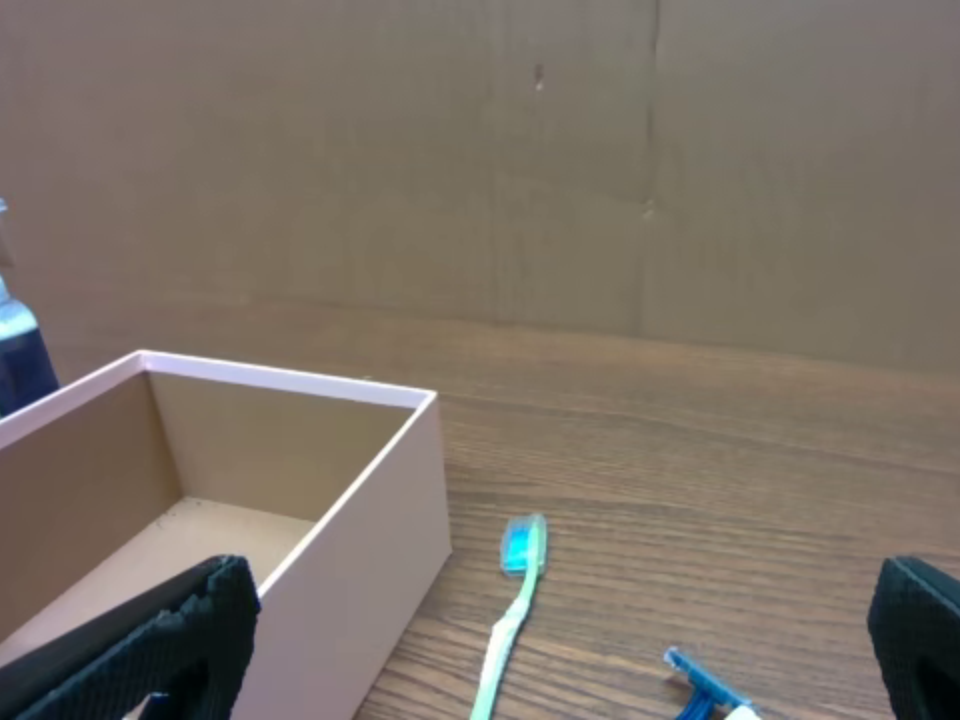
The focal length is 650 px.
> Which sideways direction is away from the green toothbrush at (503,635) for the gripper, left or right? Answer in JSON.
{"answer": "right"}
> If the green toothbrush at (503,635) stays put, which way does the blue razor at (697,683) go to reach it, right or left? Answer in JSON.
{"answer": "left"}
